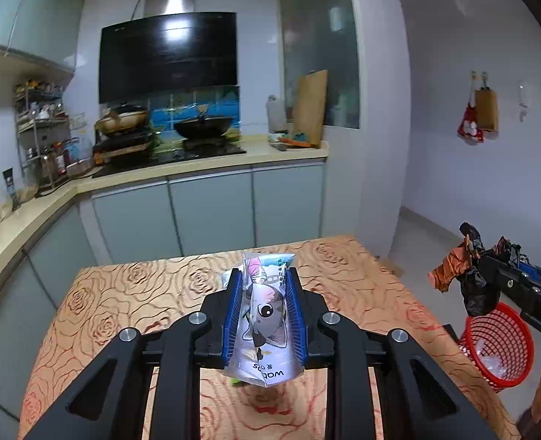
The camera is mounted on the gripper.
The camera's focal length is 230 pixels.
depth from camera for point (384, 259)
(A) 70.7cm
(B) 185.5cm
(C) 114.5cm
(C)
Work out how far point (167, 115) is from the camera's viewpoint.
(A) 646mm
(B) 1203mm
(B)
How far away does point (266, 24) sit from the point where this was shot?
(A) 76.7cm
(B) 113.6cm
(B)
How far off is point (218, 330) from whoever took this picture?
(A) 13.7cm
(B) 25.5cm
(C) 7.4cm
(C)
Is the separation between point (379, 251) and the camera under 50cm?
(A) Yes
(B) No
(B)
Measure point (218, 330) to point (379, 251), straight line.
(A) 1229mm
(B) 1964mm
(A)
